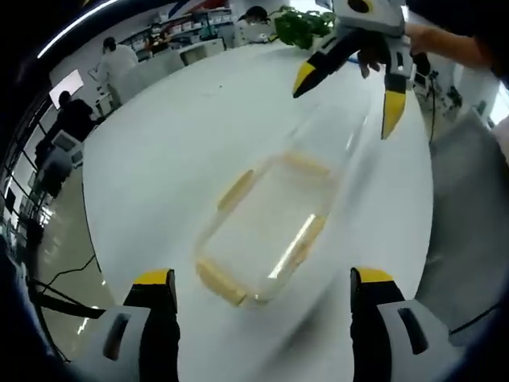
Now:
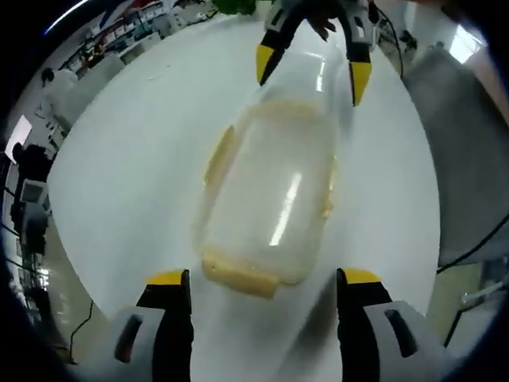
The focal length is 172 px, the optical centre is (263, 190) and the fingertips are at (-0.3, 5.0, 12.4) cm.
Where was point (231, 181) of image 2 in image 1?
[237, 214]
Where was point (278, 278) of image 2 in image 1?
[244, 292]
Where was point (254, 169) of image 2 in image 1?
[257, 210]
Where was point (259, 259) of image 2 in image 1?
[237, 274]
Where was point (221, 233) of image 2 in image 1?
[218, 248]
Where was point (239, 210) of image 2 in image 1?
[236, 236]
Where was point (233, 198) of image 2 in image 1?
[235, 227]
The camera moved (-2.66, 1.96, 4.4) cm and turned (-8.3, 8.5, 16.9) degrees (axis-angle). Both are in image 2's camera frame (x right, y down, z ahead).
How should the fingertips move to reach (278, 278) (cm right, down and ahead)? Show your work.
Match in image 1: (244, 292)
Lens distortion: noticeable, but triangulation still works here
With the camera's turn undone = (244, 292) rotated by (8.3, -8.5, -16.9) degrees = (246, 267)
Parallax in x = 246 - 278 = -32 px
Pixels from centre = 246 - 263 = -17 px
Depth = (focal length × move right - pixels from centre × move ahead) / parallax = (172 × (-2.66) - (-17) × 4.4) / (-32) = (-457.52 - (-74.8)) / (-32) = -382.72 / (-32) = 12.0 cm
Right of the camera ≈ 1.1 cm
Down from the camera ≈ 6.8 cm
Offset = (right, down, depth) - fingertips = (1.1, 6.8, 12.0) - (-0.3, 5.0, 12.4) = (1.4, 1.8, -0.4) cm
Between the fingers? maybe
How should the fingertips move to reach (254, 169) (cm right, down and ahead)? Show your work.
Match in image 1: (257, 210)
Lens distortion: small
With the camera's turn undone = (257, 210) rotated by (8.3, -8.5, -16.9) degrees = (234, 190)
Parallax in y = 190 - 169 = 21 px
Pixels from centre = 190 - 190 = 0 px
Depth = (focal length × move down - pixels from centre × move ahead) / parallax = (172 × 1.96 - 0 × 4.4) / 21 = (337.12 - 0) / 21 = 337.12 / 21 = 16.1 cm
Right of the camera = (x - centre x) × depth / focal length = (254 - 263) × 16.1 / 172 = -0.8 cm
Down from the camera = (y - centre y) × depth / focal length = (169 - 190) × 16.1 / 172 = -2.0 cm
Offset = (right, down, depth) - fingertips = (-0.8, -2.0, 16.1) - (-0.3, 5.0, 12.4) = (-0.5, -7.0, 3.7) cm
Between the fingers? no
